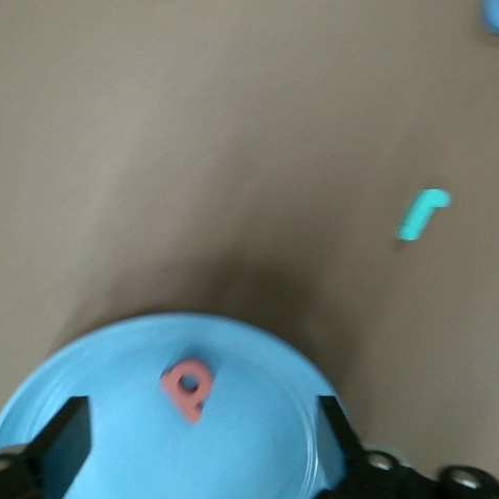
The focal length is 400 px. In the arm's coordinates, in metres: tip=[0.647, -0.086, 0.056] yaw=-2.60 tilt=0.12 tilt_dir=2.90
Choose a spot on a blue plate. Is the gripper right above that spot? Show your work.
Blue plate: pixel (253, 447)
Where the gripper would land: (202, 353)
Error right in the image ≈ 0.027 m
Error up in the image ≈ -0.058 m
Image right, in the arm's axes = (cos(yaw), sin(yaw)) = (cos(-2.60), sin(-2.60)) = (-0.857, -0.516)
Image up, in the arm's axes = (-sin(yaw), cos(yaw)) = (0.516, -0.857)
Move = error right × image right + error up × image up = 0.027 × (-0.857, -0.516) + (-0.058) × (0.516, -0.857) = (-0.053, 0.036) m
Goal = tip + move = (0.647, -0.086) + (-0.053, 0.036) = (0.594, -0.050) m
Length of the move = √((-0.053)² + 0.036²) = 0.064 m
Lined up (within 0.02 m)? 0.064 ≥ 0.02, so no
